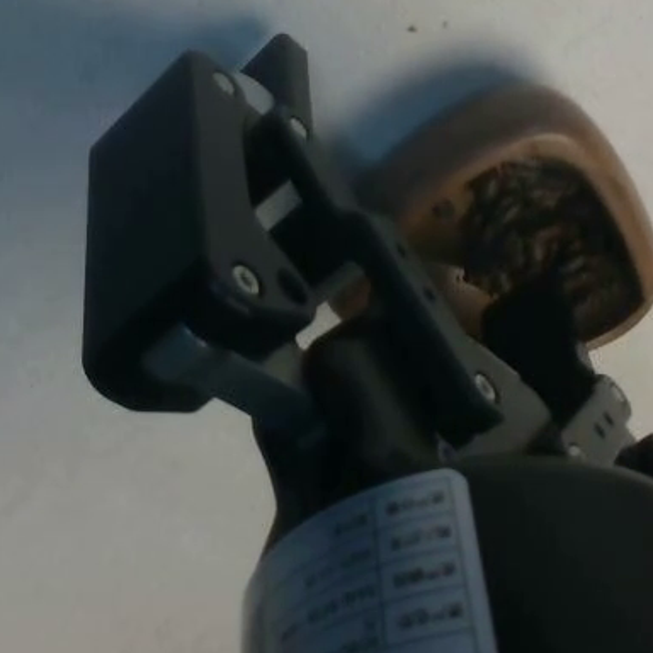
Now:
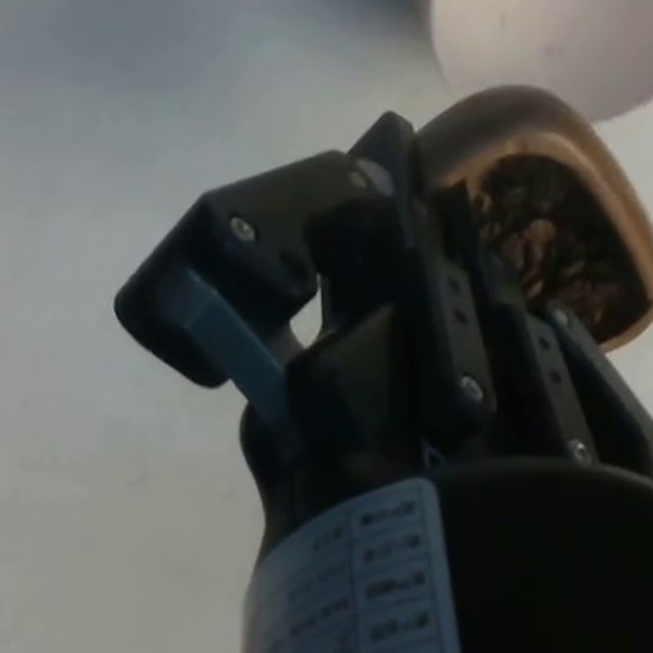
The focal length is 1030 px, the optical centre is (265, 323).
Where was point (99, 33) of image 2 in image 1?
out of view
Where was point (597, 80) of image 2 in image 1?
out of view
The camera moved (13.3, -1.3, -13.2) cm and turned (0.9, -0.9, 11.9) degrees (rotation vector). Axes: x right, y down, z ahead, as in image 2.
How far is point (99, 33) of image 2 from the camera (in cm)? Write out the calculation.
Match in image 1: out of view, so can't triangulate
Depth by eye ≈ 35.0 cm
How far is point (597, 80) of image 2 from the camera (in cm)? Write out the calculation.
Match in image 1: out of view, so can't triangulate
Depth by eye ≈ 36.4 cm
